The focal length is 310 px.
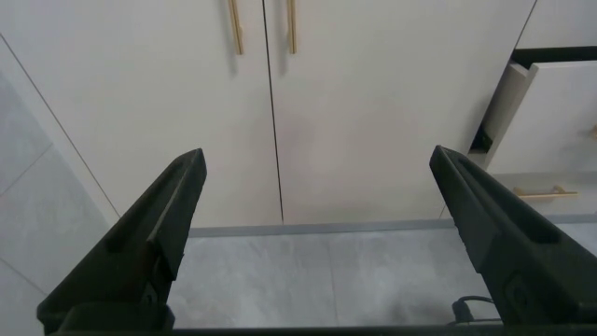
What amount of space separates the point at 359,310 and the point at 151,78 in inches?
26.19

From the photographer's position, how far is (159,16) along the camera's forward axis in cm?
44.5

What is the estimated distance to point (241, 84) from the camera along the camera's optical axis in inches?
20.49

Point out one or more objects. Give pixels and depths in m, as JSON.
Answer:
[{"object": "grey floor", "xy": [308, 280], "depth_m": 0.783}, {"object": "cabinet doors", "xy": [373, 112], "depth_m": 0.566}, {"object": "pulled-out drawer", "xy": [560, 103], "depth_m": 0.479}]

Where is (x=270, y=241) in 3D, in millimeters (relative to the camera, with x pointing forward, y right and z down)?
(864, -68, 199)

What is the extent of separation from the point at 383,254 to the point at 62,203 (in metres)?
0.77

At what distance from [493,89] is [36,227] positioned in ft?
2.88

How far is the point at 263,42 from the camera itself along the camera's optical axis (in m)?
0.47

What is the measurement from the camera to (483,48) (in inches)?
19.29

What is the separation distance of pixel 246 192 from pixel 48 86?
409mm

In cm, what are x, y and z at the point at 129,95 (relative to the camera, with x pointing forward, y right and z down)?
(53.0, -28.9, -13.1)

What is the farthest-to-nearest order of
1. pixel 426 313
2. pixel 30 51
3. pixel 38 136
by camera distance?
pixel 426 313, pixel 38 136, pixel 30 51

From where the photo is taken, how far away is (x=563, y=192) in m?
0.72

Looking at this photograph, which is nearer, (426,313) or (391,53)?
(391,53)

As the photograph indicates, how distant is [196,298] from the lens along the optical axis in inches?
29.85

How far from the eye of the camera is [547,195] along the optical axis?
709 mm

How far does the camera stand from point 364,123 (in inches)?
22.88

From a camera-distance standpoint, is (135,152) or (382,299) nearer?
(135,152)
